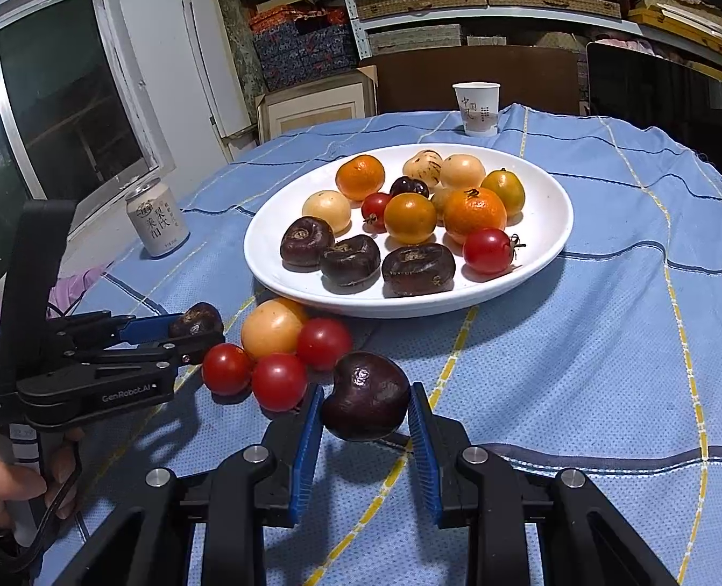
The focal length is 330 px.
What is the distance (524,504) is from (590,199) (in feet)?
1.014

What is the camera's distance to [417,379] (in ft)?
0.544

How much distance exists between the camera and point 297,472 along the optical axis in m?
0.073

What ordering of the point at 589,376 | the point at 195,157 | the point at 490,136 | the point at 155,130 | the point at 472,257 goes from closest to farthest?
the point at 589,376
the point at 472,257
the point at 490,136
the point at 155,130
the point at 195,157

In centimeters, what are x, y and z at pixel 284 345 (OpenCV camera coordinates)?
(-4.3, 2.9, 18.1)

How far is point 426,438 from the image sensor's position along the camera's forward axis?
0.280 ft

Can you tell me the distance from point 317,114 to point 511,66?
857mm

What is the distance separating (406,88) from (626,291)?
1.315 meters

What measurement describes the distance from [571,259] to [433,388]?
14.5 cm

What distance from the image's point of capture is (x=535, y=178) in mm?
246

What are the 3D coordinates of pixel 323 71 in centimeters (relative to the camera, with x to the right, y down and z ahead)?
(-18.6, -107.3, 133.4)

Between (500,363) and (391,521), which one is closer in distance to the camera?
(391,521)

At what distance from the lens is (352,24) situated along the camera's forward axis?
108.4 centimetres

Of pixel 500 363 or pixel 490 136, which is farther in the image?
pixel 490 136

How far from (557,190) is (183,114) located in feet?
5.052

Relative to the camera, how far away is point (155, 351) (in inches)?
6.01

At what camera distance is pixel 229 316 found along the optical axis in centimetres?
23.9

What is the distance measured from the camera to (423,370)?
169 mm

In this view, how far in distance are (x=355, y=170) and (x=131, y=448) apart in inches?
11.33

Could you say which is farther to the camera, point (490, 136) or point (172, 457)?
point (490, 136)

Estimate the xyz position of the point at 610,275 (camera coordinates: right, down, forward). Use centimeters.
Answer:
(16.5, -1.4, 17.5)

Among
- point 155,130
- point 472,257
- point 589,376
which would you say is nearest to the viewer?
point 589,376

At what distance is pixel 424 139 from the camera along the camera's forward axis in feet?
1.549
